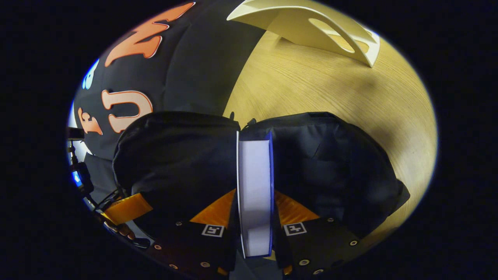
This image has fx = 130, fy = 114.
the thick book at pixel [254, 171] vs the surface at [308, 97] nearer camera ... thick book at pixel [254, 171]
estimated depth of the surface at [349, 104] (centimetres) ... 13
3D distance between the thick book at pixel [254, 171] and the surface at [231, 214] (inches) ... 2
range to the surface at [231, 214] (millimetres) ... 91
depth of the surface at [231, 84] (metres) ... 0.54
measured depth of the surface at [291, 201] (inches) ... 4
